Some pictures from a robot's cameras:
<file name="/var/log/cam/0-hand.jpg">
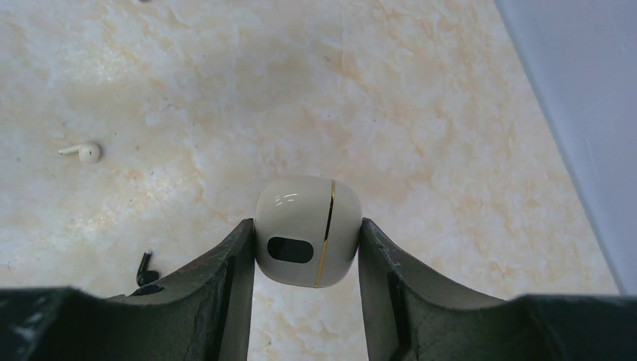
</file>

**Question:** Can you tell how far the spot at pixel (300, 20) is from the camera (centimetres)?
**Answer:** Maybe 35.6 cm.

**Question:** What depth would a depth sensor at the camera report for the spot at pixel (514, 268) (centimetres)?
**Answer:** Around 41.5 cm.

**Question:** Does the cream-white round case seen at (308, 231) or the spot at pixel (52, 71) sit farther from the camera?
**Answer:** Looks like the spot at pixel (52, 71).

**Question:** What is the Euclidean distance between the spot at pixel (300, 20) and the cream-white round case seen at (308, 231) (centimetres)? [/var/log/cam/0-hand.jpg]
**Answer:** They're about 30.3 cm apart.

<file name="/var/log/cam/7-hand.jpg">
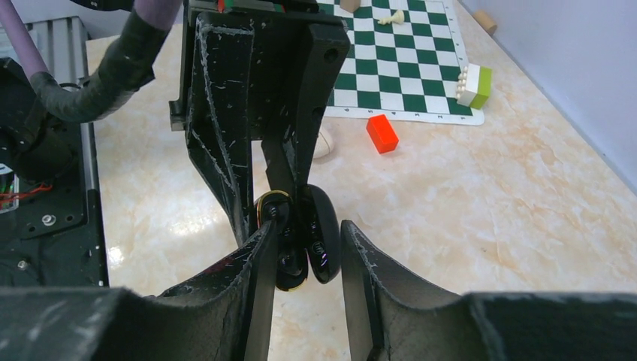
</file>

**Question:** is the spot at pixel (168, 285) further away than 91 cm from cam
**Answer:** no

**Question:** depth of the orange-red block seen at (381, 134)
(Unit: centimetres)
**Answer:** Around 46.0 cm.

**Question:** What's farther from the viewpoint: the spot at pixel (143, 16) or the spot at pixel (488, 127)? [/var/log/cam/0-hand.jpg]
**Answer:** Looks like the spot at pixel (488, 127).

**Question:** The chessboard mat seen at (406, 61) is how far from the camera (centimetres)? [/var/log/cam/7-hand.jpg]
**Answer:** About 56.8 cm.

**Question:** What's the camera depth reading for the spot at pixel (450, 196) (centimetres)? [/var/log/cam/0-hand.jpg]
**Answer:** Somewhere near 39.5 cm.

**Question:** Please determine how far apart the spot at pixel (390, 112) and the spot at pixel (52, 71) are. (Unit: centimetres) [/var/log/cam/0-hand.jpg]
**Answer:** Approximately 33.6 cm.

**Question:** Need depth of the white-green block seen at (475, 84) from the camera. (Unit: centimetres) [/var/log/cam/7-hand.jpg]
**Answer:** Maybe 50.8 cm.

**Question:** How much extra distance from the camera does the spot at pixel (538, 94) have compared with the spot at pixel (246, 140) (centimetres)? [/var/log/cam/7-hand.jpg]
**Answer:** The spot at pixel (538, 94) is 39.0 cm farther back.

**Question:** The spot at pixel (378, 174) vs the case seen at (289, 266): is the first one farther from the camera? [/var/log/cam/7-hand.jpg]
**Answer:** yes

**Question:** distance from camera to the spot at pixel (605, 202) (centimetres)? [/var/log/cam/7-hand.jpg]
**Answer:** Estimated at 46.0 cm.

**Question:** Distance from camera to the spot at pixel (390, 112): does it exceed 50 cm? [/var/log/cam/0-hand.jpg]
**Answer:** no

